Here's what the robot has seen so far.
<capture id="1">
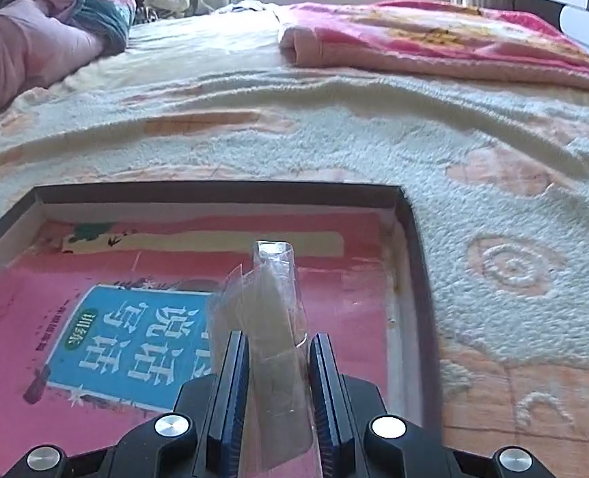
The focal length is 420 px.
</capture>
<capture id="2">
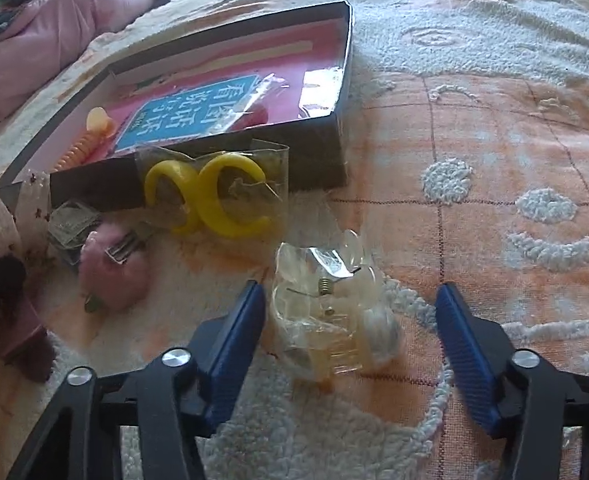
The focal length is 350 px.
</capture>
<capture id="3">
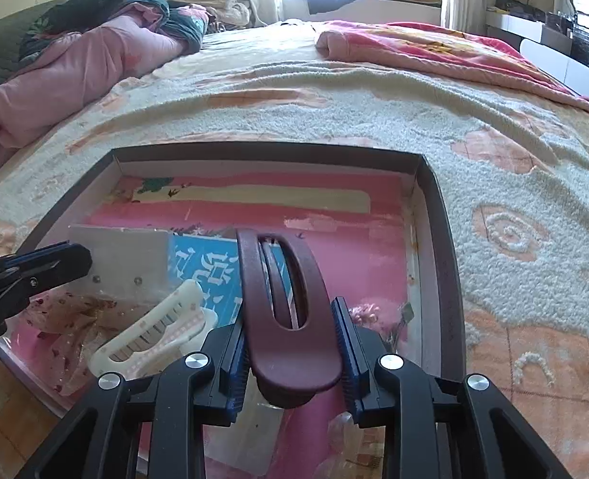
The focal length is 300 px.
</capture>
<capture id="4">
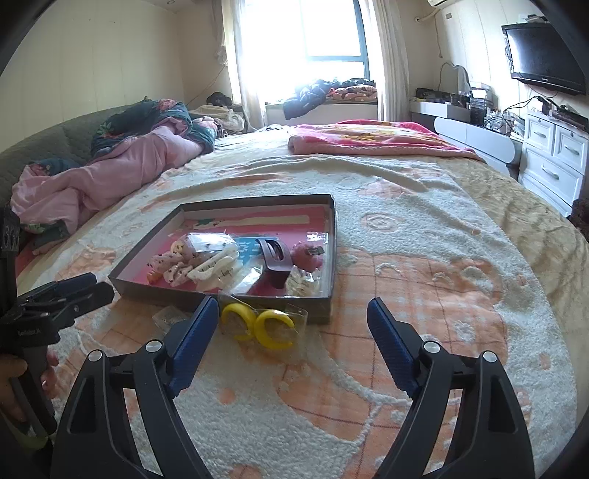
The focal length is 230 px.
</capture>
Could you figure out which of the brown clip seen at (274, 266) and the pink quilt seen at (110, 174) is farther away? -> It's the pink quilt.
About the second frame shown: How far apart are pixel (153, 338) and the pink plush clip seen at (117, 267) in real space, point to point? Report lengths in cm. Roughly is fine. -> About 3 cm.
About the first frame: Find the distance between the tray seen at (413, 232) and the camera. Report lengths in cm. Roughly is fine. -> Somewhere near 24 cm.
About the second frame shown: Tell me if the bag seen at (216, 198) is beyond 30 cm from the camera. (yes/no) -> No.
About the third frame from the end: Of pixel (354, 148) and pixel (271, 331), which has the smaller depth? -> Pixel (271, 331) sits closer.
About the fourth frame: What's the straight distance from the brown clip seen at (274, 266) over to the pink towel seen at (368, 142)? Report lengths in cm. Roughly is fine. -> approx 69 cm
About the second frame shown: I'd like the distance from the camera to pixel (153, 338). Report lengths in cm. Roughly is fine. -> About 14 cm from the camera.
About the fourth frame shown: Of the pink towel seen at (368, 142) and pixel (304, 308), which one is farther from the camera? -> It would be the pink towel seen at (368, 142).
